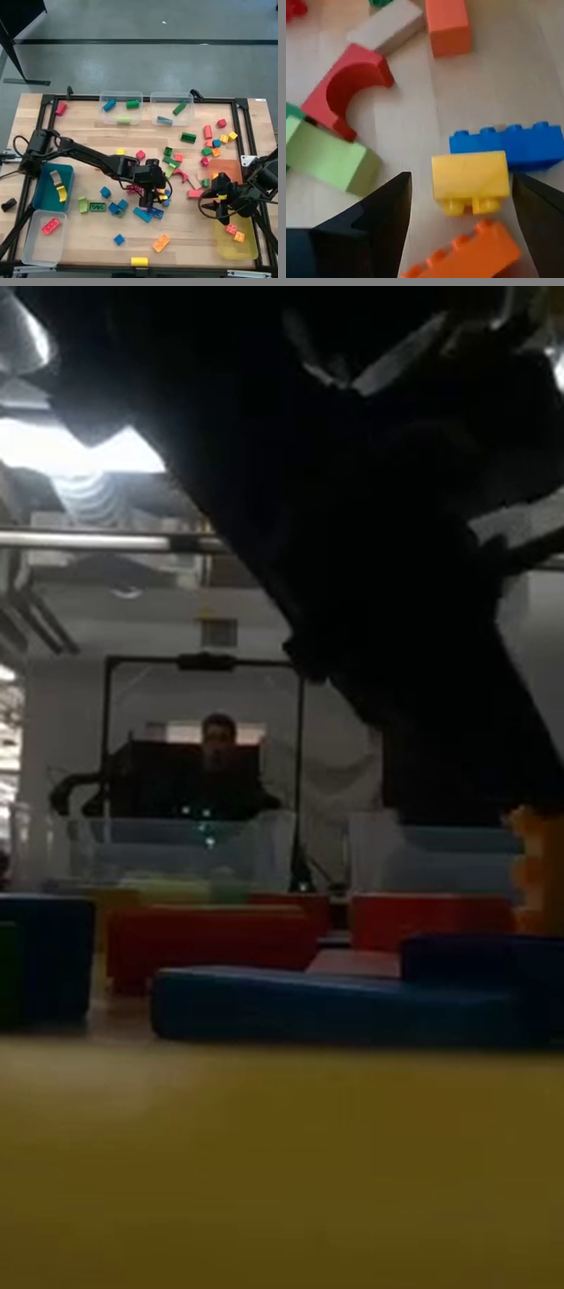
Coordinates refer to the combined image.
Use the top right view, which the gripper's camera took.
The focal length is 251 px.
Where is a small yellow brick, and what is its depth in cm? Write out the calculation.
Position in the image: (470, 179)
Endpoints: (432, 186), (509, 181)
Apparent size = √((509 - 432)² + (186 - 181)²) = 77 px
Actual size ≈ 3.2 cm
Distance from the camera = focal length · actual size / apparent size = 251 · 3.2 / 77 = 10.4 cm
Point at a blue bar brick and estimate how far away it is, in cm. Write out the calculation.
Position in the image: (512, 144)
Endpoints: (506, 126), (510, 170)
Apparent size = √((510 - 506)² + (170 - 126)²) = 44 px
Actual size ≈ 2.6 cm
Distance from the camera = focal length · actual size / apparent size = 251 · 2.6 / 44 = 14.8 cm
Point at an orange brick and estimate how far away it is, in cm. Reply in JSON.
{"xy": [466, 251], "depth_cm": 12.5}
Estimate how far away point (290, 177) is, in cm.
18.0
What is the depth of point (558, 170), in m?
0.165
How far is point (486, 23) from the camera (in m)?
0.211
